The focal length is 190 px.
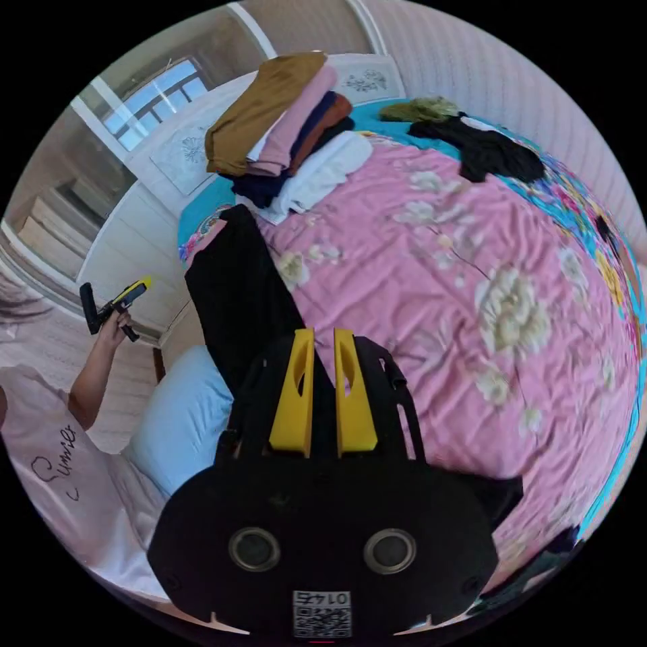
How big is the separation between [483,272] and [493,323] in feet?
0.333

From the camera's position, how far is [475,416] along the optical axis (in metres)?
0.207

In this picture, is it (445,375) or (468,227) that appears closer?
(445,375)

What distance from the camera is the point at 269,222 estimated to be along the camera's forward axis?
45.4 centimetres

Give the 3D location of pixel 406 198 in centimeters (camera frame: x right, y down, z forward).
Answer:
(19.4, -31.9, 36.6)

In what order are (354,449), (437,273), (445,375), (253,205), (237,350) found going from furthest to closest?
(253,205)
(237,350)
(437,273)
(445,375)
(354,449)

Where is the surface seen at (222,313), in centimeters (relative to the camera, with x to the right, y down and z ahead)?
(-23.5, -4.0, 39.4)

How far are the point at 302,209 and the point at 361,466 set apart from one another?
52.9cm

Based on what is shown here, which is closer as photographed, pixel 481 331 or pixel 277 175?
pixel 481 331

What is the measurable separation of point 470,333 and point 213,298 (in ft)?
1.765

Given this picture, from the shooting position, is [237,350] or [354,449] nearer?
[354,449]

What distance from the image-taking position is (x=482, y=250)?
0.923ft

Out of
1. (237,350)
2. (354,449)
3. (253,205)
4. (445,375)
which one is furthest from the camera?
(253,205)

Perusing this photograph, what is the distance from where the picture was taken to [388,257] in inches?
13.16

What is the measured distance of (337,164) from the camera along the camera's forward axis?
1.284 ft

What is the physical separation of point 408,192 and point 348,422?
0.523 meters

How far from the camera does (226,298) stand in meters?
0.403

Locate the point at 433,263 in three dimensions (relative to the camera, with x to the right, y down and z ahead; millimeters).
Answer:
(199, -125, 307)

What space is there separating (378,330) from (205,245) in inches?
24.90

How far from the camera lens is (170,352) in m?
1.453

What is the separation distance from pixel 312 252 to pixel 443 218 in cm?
30.5

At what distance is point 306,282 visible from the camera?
1.174ft

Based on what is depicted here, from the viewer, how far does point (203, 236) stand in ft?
1.947
